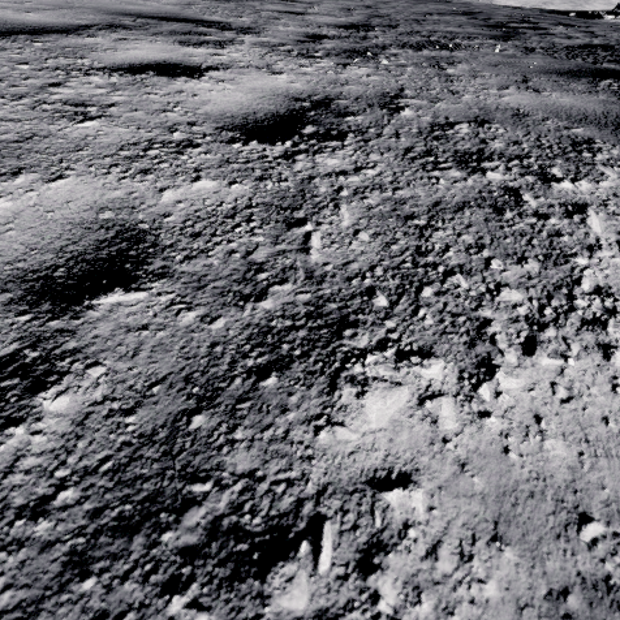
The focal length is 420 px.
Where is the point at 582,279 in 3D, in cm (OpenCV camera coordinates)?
(86, -10, 135)

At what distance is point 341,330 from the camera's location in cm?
110

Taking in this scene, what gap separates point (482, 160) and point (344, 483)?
5.73 ft

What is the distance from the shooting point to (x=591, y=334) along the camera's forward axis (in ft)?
3.88

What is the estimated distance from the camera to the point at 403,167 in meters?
1.87

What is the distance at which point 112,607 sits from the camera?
0.66 metres

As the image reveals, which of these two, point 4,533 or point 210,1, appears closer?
point 4,533

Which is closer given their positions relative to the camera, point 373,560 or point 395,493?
point 373,560

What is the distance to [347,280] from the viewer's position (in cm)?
125

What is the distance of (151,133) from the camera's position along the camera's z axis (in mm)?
1815

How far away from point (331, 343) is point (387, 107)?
202 centimetres

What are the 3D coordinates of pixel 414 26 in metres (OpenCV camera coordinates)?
(1.54, -4.18, 5.82)

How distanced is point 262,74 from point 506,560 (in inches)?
115

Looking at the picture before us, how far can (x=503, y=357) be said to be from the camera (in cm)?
109

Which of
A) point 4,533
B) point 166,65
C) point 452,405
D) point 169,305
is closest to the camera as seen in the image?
point 4,533

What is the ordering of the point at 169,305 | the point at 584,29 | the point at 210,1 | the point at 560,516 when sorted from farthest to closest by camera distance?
1. the point at 584,29
2. the point at 210,1
3. the point at 169,305
4. the point at 560,516

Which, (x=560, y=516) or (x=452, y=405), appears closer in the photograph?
(x=560, y=516)

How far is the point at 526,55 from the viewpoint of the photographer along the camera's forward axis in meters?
4.28

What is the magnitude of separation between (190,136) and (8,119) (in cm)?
78

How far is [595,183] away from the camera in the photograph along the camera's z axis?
189cm

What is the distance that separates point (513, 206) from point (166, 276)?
1362 millimetres

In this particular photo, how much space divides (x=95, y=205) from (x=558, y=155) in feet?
7.10

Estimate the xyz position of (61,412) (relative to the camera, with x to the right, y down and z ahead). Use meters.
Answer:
(-0.50, 0.20, 0.85)
